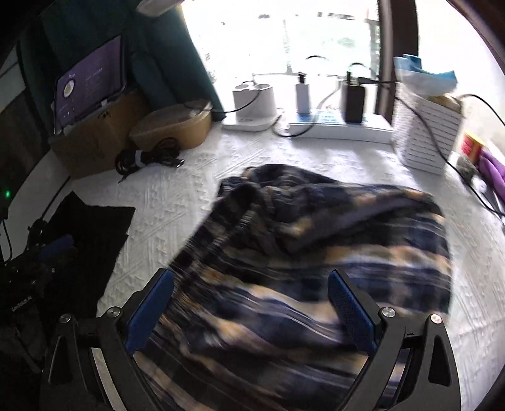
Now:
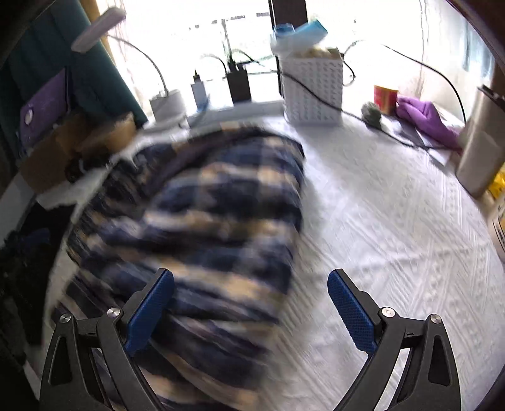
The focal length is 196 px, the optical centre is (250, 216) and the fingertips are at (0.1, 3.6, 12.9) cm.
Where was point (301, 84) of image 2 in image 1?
[428, 129]
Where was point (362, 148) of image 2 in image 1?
[463, 211]
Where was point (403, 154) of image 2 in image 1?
[487, 220]
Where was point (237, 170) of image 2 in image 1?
[425, 256]
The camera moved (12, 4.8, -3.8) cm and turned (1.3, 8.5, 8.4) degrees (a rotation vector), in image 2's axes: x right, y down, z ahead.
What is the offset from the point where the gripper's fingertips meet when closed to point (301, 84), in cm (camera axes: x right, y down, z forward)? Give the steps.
In image 1: (428, 129)
Lens distortion: too large to triangulate
Depth ≈ 22.6 cm
Right of the camera ≈ 7.3 cm
Down from the camera ≈ -18.9 cm
Offset = (right, down, depth) - fingertips = (7.3, -18.9, 22.6) - (0.1, 3.6, 12.9) = (7.2, -22.5, 9.7) cm
Is that point where the fingertips would close? no
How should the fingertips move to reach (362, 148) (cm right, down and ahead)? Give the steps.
In image 1: (463, 211)
Lens distortion: too large to triangulate
Depth ≈ 22.8 cm
Right of the camera ≈ 15.6 cm
Down from the camera ≈ -9.5 cm
Offset = (right, down, depth) - fingertips = (15.6, -9.5, 22.8) - (0.1, 3.6, 12.9) = (15.5, -13.1, 9.9) cm
Is that point where the fingertips would close? no
